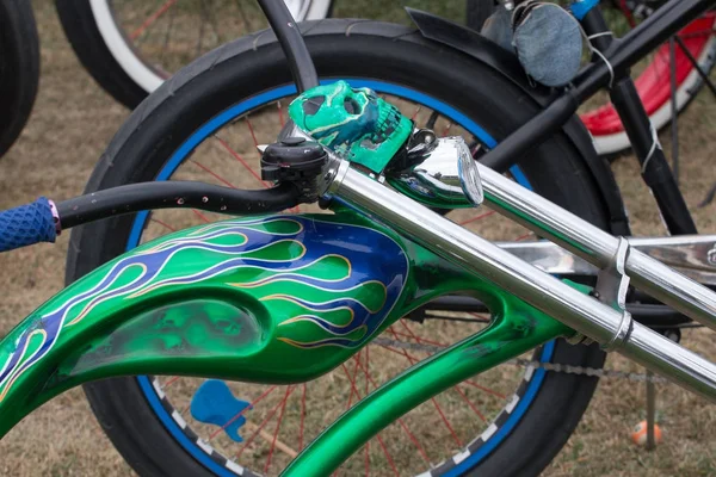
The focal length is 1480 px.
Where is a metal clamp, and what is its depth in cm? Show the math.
Pixel: (616, 292)
Edges: (617, 347), (619, 237)
Size in pixels = √((619 - 617)² + (347 - 237)²) = 110 px
Actual size ≈ 10.9 cm
Distance from the camera = focal length · actual size / size in pixels = 1480 · 10.9 / 110 = 146.7 cm
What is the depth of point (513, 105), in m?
1.815
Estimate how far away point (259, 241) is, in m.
1.453
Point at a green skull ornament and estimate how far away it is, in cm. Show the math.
Pixel: (352, 123)
Edges: (295, 99), (403, 143)
Size in pixels = √((403 - 295)² + (143 - 99)²) = 117 px
Actual size ≈ 11.0 cm
Distance from the camera = focal length · actual size / size in pixels = 1480 · 11.0 / 117 = 139.1 cm
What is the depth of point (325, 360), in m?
1.474
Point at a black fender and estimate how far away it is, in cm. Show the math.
Pixel: (530, 90)
Edges: (406, 8), (628, 221)
Size in pixels = √((628 - 406)² + (221 - 8)²) = 308 px
Actual size ≈ 37.6 cm
Distance from the camera = focal length · actual size / size in pixels = 1480 · 37.6 / 308 = 180.7 cm
